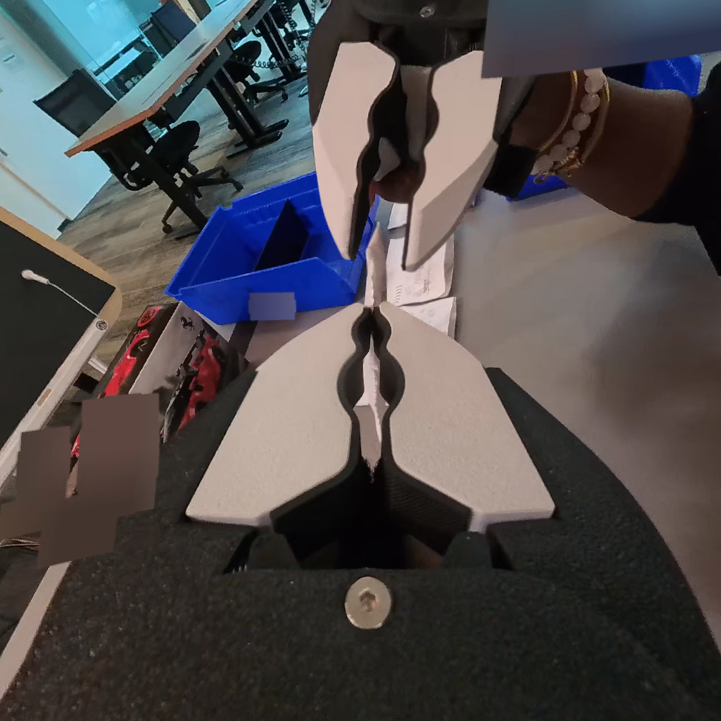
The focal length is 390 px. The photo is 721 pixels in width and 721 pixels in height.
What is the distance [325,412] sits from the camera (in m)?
0.085

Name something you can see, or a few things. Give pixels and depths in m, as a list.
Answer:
- thin white paper bag (375, 271): 0.396 m

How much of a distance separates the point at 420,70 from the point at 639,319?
317 mm

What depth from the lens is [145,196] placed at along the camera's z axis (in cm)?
366.5

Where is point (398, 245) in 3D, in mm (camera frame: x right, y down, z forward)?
(57, -173, 565)

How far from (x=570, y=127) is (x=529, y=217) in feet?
0.951

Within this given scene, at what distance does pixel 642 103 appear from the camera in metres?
0.242

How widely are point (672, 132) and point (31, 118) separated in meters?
5.854

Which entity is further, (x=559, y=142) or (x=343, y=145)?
(x=559, y=142)

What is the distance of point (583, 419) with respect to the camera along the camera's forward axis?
0.333m

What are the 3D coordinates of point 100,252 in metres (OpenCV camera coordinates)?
(-2.249, -0.942, 3.352)

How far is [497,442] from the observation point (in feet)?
0.252

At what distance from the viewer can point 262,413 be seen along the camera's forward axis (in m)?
0.086

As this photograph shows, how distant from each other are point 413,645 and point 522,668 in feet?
0.041

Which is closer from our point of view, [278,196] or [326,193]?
[326,193]

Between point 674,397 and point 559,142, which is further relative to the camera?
point 674,397

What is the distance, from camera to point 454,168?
13.3cm

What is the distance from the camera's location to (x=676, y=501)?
0.278 metres
